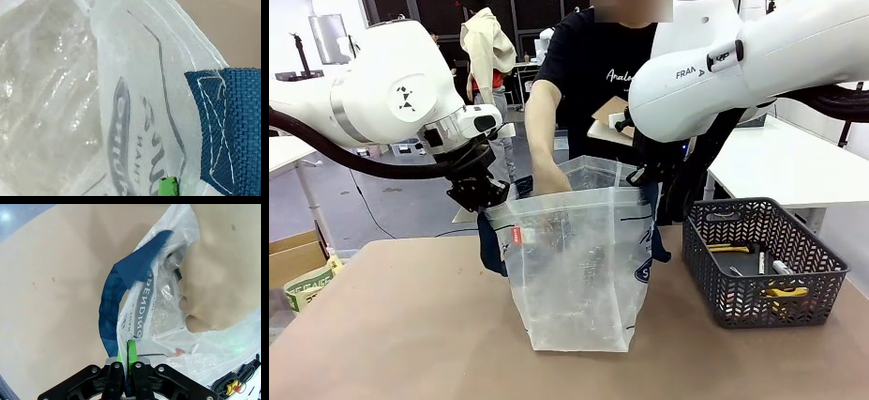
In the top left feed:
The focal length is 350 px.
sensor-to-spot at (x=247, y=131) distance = 3.9 inches
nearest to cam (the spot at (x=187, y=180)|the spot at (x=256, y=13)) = the spot at (x=187, y=180)
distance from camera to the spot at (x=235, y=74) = 4.1 inches
